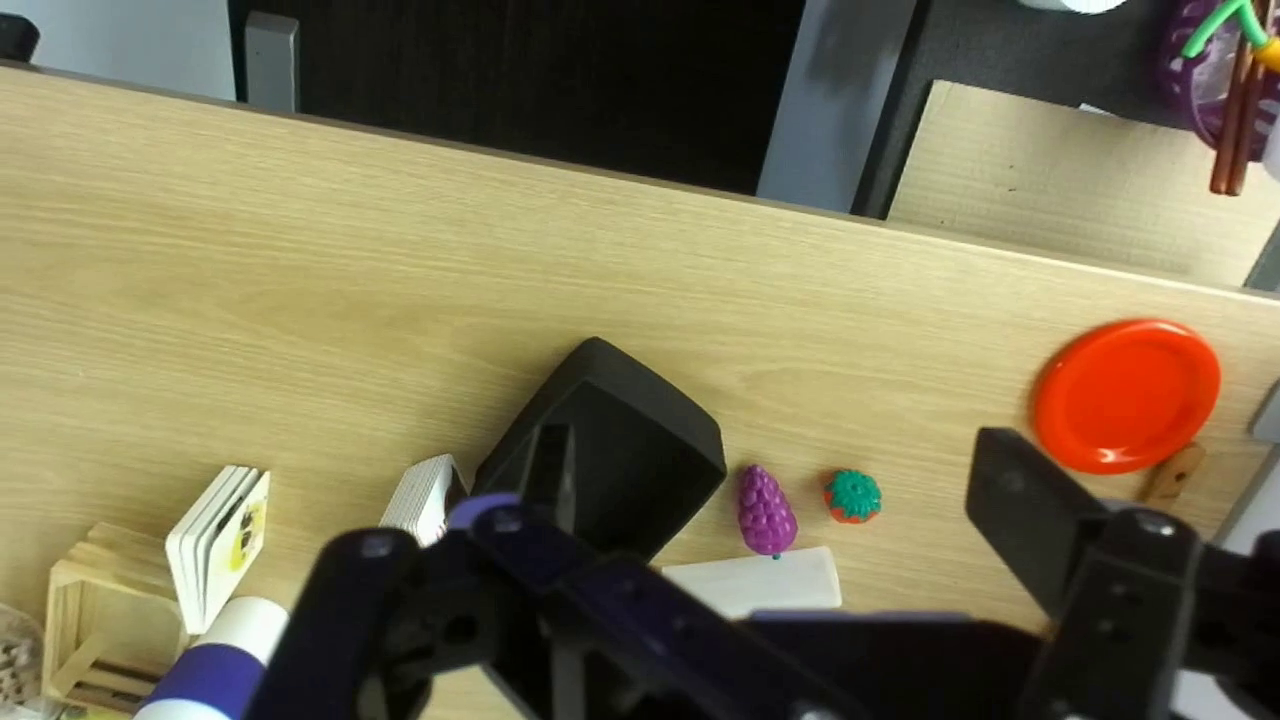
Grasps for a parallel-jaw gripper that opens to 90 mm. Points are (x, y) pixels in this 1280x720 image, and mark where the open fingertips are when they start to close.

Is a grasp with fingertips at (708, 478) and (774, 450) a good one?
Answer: No

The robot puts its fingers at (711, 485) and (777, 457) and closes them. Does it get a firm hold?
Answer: No

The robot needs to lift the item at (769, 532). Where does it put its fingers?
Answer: [[724, 513], [796, 489]]

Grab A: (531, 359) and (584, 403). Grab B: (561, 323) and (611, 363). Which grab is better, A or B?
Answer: A

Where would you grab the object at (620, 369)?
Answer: [[508, 406], [544, 428]]

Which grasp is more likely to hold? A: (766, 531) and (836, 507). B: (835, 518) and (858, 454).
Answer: B

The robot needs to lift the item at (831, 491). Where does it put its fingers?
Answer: [[812, 499], [883, 471]]

